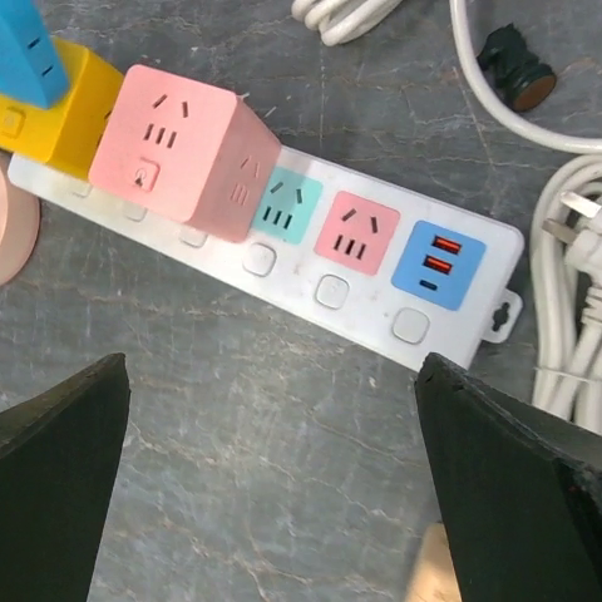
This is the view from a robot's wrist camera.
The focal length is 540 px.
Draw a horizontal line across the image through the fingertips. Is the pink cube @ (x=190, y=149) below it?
No.
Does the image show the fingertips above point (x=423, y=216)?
No.
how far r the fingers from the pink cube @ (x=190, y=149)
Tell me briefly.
Looks like 122 millimeters.
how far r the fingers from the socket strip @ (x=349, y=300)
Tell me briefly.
Looks like 124 millimeters.
